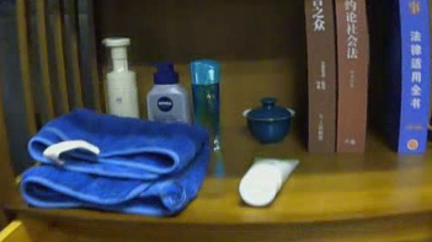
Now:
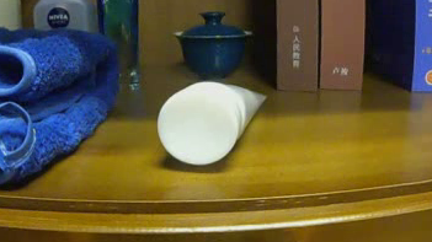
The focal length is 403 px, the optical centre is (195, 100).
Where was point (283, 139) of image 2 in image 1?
[311, 188]
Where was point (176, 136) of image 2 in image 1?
[248, 191]
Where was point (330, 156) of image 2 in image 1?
[322, 201]
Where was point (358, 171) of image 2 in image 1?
[333, 209]
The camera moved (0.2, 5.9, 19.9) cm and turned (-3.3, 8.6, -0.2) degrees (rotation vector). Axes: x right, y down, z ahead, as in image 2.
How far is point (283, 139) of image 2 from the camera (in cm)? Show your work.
Same point in image 1: (311, 188)
Lens distortion: too large to triangulate
Depth by eye ≈ 21.0 cm
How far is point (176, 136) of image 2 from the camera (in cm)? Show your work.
Same point in image 1: (248, 191)
Lens distortion: too large to triangulate
Depth by eye ≈ 17.1 cm
